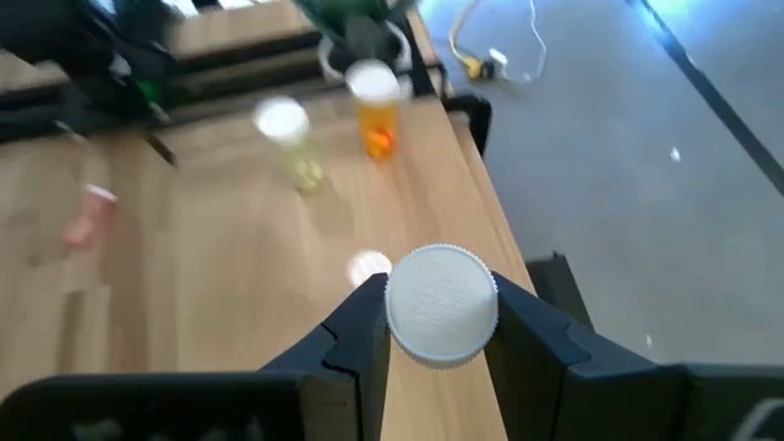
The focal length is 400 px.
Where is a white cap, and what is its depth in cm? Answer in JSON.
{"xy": [441, 304], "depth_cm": 9.0}
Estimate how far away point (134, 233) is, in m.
0.420
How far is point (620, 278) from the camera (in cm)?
125.4
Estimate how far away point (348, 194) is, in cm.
25.8
